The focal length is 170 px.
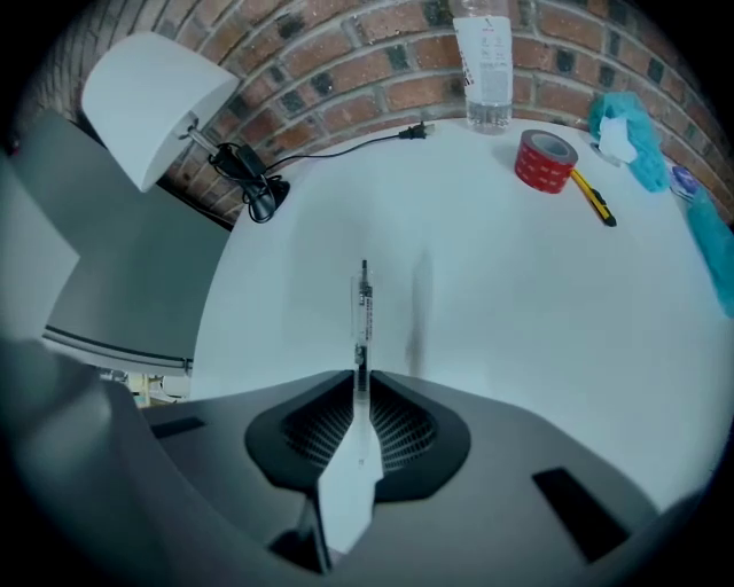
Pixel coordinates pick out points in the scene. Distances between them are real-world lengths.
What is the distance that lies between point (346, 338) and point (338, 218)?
0.474 ft

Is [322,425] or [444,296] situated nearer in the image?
[322,425]

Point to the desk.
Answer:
[551,322]

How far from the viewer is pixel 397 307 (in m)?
0.147

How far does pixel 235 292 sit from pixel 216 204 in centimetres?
50.6

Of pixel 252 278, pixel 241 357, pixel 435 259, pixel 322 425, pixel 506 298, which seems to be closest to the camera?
pixel 322 425

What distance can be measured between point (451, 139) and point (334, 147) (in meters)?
0.216

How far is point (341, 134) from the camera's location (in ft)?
0.864

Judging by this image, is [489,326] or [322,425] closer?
[322,425]

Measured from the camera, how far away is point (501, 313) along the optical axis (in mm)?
113

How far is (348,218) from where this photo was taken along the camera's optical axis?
0.201 metres

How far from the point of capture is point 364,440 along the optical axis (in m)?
0.122

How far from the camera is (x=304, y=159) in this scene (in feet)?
1.007

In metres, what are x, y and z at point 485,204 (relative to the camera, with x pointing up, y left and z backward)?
(0.081, -0.118, -0.141)

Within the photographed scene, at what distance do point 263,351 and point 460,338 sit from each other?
0.712 feet

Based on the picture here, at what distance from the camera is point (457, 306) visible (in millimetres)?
129

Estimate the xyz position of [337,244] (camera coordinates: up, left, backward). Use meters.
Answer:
(0.049, 0.032, -0.194)

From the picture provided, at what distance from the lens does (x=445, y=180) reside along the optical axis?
16.6 centimetres
